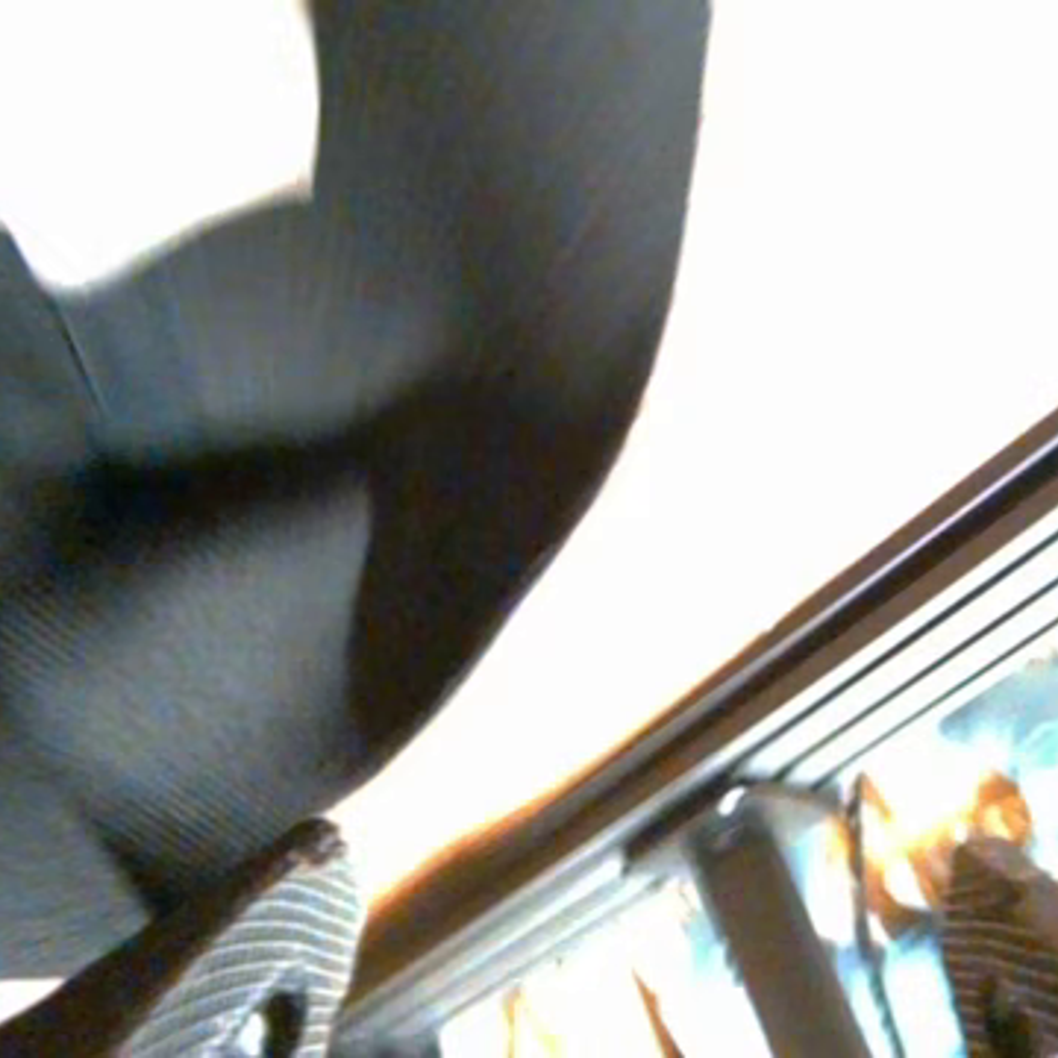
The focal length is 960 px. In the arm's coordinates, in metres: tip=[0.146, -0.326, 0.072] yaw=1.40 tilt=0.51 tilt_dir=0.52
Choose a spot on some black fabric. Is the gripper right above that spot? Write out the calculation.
Black fabric: pixel (136, 530)
Where the gripper would land: (473, 374)
Gap right in the picture ≈ -0.055 m
Gap up in the picture ≈ -0.017 m
Picture right, in the arm's axes = (cos(yaw), sin(yaw)) = (cos(1.40), sin(1.40)) = (0.170, 0.985)
Picture up, in the arm's axes = (-sin(yaw), cos(yaw)) = (-0.985, 0.170)
Move = gap right * picture right + gap up * picture up = -0.055 * (0.170, 0.985) + (-0.017) * (-0.985, 0.170) = (0.007, -0.057) m
Goal = tip + move = (0.146, -0.326) + (0.007, -0.057) = (0.153, -0.383) m
Length of the move = sqrt(0.007^2 + (-0.057)^2) = 0.057 m
Lined up (within 0.02 m)? 0.057 >= 0.02, so no
